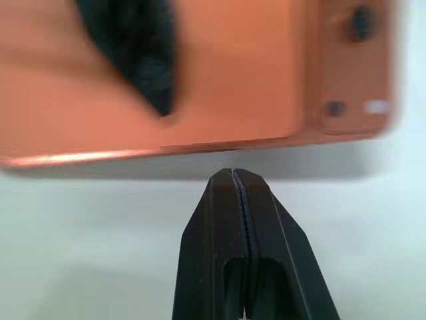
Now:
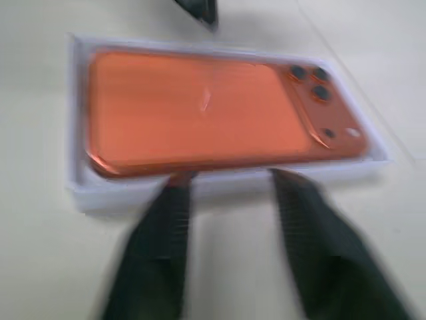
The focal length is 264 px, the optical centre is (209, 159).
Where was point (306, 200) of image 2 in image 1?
on the gripper
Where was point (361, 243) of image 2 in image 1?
on the gripper
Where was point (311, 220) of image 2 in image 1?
on the gripper
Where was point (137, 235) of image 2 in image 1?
on the gripper
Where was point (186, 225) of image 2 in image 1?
on the gripper
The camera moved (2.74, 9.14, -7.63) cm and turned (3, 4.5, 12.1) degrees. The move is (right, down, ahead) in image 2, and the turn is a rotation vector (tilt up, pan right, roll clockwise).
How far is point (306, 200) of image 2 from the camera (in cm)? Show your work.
In image 1: it moves with the camera, so can't triangulate
Depth: about 7.2 cm
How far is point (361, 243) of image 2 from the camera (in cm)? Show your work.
In image 1: it moves with the camera, so can't triangulate
Depth: about 6.3 cm
